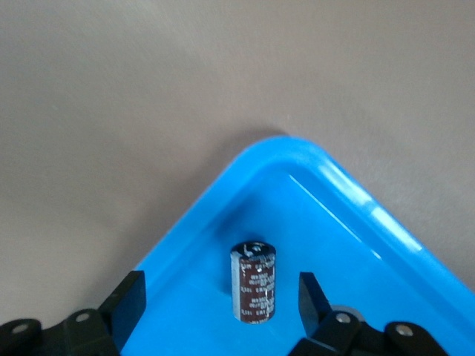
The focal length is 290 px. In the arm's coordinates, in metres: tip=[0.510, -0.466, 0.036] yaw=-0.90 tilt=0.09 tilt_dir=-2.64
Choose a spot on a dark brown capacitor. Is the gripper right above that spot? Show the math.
Dark brown capacitor: at (254, 282)
Where the gripper would land: (226, 257)
Error right in the image ≈ 0.019 m
Error up in the image ≈ -0.004 m
Image right, in the arm's axes = (cos(yaw), sin(yaw)) = (cos(-0.90), sin(-0.90)) = (0.622, -0.783)
Image up, in the arm's axes = (-sin(yaw), cos(yaw)) = (0.783, 0.622)
Move = error right × image right + error up × image up = 0.019 × (0.622, -0.783) + (-0.004) × (0.783, 0.622) = (0.009, -0.017) m
New position = tip + move = (0.510, -0.466) + (0.009, -0.017) = (0.519, -0.483) m
Distance to move = √(0.009² + (-0.017)²) = 0.019 m
Lined up (within 0.02 m)? 0.019 < 0.02, so yes
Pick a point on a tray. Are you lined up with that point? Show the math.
Tray: at (326, 178)
Where the gripper would land: (226, 257)
Error right in the image ≈ 0.061 m
Error up in the image ≈ 0.062 m
Image right, in the arm's axes = (cos(yaw), sin(yaw)) = (cos(-0.90), sin(-0.90)) = (0.622, -0.783)
Image up, in the arm's axes = (-sin(yaw), cos(yaw)) = (0.783, 0.622)
Move = error right × image right + error up × image up = 0.061 × (0.622, -0.783) + 0.062 × (0.783, 0.622) = (0.086, -0.009) m
New position = tip + move = (0.510, -0.466) + (0.086, -0.009) = (0.596, -0.475) m
Distance to move = √(0.086² + (-0.009)²) = 0.086 m
Lined up (within 0.02 m)? 0.086 ≥ 0.02, so no
